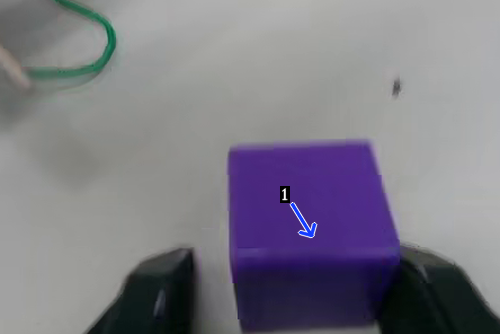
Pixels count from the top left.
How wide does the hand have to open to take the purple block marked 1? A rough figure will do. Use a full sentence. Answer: To fit around the purple block marked 1, the fingers should spread 0.03 m.
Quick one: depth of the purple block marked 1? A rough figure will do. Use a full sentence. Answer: Looking through the camera, the purple block marked 1 is about 0.08 m away.
